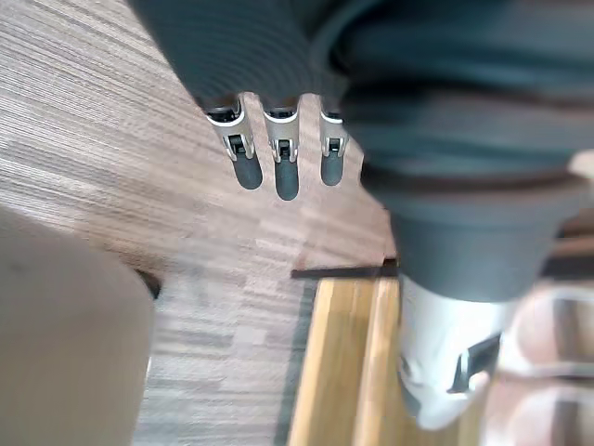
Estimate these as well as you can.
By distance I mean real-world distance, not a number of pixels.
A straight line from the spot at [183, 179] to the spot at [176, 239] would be 12.0 centimeters long.
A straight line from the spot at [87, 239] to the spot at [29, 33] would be 36.1 centimeters long.
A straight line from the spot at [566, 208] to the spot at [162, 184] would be 59.0 centimeters long.
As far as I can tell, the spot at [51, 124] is 46.7 centimeters from the camera.
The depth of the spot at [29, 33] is 46.1 centimeters.
